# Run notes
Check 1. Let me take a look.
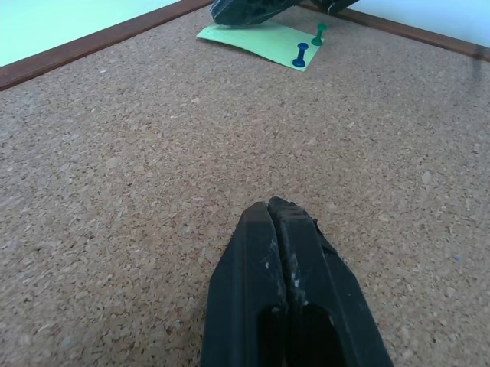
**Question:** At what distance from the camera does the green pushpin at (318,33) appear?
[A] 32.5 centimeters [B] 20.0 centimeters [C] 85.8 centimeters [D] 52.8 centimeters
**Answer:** [B] 20.0 centimeters

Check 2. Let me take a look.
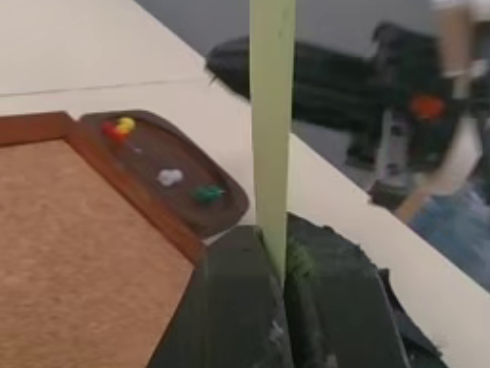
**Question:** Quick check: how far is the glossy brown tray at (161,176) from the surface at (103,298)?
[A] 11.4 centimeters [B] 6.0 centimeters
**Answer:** [A] 11.4 centimeters

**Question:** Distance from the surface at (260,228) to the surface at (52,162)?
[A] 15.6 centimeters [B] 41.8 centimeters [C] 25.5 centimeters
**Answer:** [C] 25.5 centimeters

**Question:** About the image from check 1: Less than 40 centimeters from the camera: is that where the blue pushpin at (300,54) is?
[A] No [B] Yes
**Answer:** [B] Yes

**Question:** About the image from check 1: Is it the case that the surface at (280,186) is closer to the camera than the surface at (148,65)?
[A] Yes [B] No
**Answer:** [A] Yes

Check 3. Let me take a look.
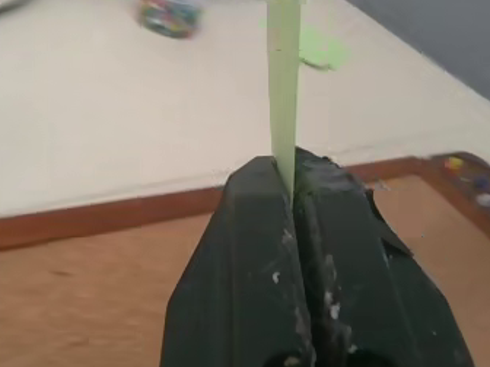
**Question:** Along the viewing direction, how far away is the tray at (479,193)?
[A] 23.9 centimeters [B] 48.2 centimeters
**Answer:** [B] 48.2 centimeters

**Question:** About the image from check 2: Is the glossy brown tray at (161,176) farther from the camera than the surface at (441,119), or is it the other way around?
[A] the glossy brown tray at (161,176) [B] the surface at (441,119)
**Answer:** [A] the glossy brown tray at (161,176)

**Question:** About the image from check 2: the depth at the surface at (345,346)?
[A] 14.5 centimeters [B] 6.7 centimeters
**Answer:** [B] 6.7 centimeters

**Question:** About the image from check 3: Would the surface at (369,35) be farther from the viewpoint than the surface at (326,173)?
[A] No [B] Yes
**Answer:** [B] Yes

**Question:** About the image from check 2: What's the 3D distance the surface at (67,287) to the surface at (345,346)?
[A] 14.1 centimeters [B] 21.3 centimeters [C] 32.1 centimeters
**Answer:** [B] 21.3 centimeters

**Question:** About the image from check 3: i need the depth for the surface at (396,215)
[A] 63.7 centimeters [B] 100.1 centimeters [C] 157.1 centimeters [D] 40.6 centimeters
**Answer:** [D] 40.6 centimeters

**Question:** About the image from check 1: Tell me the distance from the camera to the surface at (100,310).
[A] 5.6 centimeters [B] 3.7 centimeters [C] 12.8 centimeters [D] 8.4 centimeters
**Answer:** [D] 8.4 centimeters

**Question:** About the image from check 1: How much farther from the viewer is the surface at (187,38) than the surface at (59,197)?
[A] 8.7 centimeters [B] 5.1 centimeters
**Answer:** [A] 8.7 centimeters

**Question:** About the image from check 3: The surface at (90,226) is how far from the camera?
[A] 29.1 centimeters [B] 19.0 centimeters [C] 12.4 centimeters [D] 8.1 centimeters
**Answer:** [A] 29.1 centimeters

